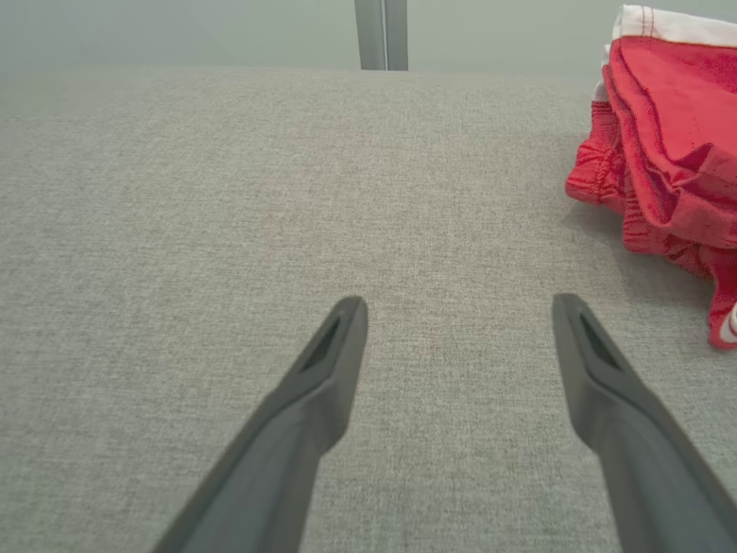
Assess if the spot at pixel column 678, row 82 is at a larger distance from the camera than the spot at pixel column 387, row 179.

no

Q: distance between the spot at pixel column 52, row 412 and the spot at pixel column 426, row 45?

around 64.4 cm

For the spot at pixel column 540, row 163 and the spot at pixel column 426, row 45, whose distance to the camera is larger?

the spot at pixel column 426, row 45

